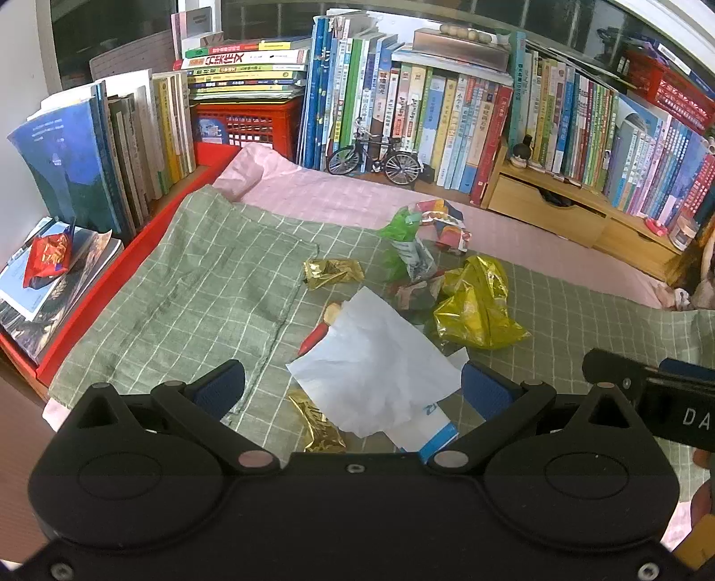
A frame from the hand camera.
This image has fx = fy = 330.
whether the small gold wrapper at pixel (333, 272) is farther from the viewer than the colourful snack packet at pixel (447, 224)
No.
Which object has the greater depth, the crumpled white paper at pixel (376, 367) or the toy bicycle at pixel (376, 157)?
the toy bicycle
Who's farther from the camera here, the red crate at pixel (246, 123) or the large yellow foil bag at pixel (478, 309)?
I think the red crate.
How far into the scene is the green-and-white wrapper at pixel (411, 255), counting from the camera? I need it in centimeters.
Roughly 38.2 cm from the viewpoint.
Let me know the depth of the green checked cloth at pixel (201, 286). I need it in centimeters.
I'd estimate 39.5 cm.
